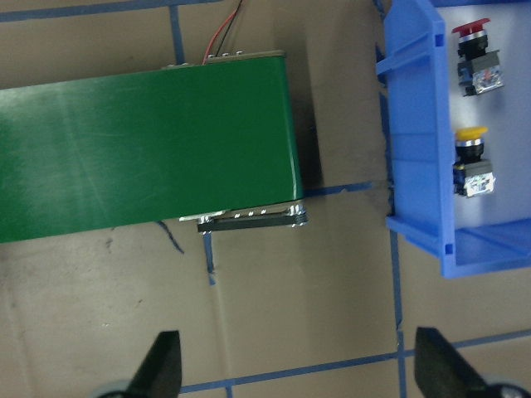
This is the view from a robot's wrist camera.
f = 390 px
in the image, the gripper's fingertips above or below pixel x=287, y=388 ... Above.
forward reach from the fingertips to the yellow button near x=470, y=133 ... 0.307 meters.
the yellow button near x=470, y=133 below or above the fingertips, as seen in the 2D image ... Above.
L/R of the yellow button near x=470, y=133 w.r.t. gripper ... Right.
